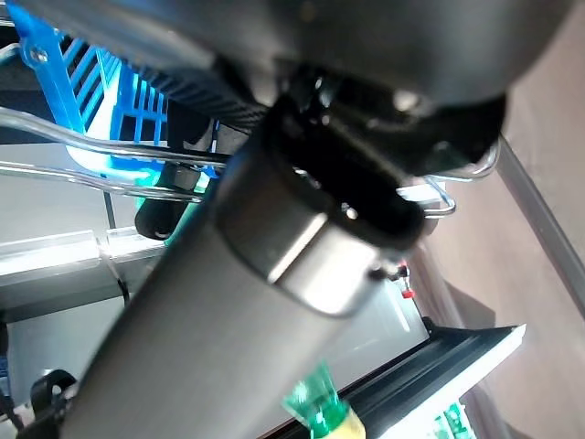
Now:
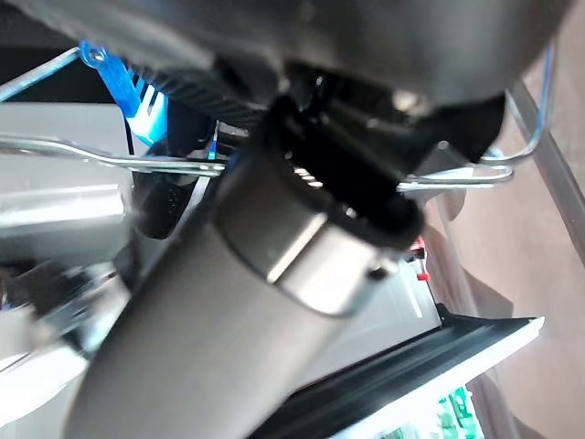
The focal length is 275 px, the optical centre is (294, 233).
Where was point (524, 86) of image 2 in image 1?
hidden
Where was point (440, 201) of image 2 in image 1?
hidden
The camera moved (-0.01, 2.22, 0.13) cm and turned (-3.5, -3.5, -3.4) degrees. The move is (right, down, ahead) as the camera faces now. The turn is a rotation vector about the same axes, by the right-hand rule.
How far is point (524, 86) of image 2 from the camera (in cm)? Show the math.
Match in image 1: hidden, so can't triangulate
Estimated depth ≈ 74.9 cm
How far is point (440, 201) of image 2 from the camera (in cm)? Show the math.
Match in image 1: hidden, so can't triangulate
Estimated depth ≈ 104.8 cm
